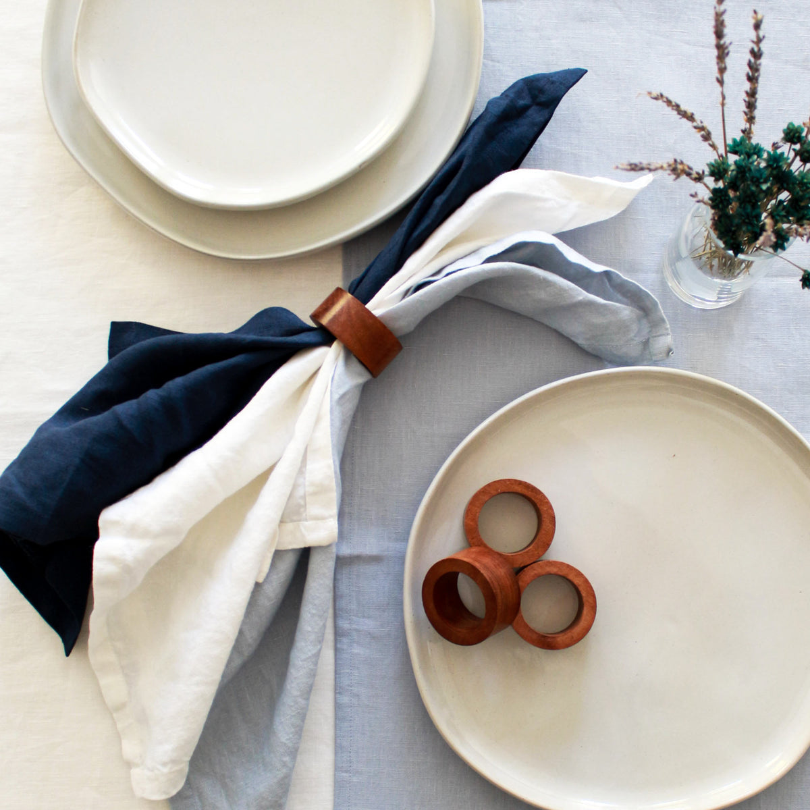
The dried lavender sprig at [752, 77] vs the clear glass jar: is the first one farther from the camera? no
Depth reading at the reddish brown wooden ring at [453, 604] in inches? 22.9 in
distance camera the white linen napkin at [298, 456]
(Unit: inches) 22.4 in
